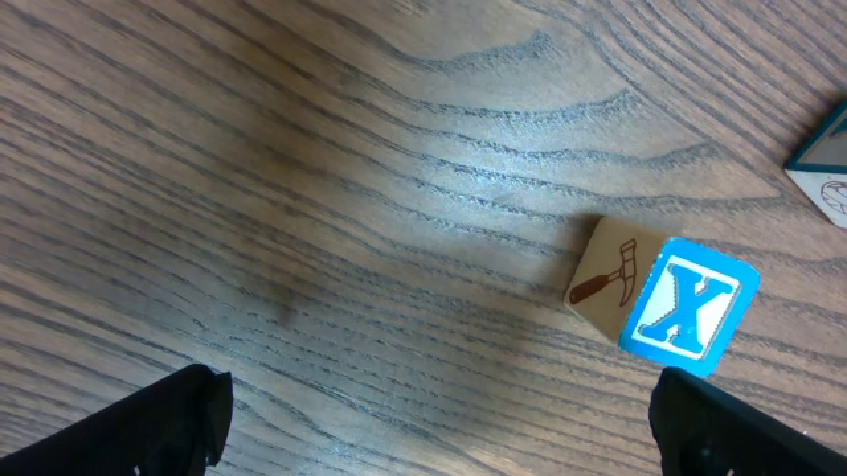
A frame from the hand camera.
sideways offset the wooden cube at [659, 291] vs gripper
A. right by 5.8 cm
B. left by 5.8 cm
A

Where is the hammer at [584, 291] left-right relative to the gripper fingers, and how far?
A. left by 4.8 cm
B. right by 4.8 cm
B

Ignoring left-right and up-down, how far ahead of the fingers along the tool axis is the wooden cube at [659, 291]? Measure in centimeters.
1.8 cm

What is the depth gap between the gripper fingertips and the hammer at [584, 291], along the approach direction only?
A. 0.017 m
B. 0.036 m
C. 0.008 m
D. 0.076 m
B

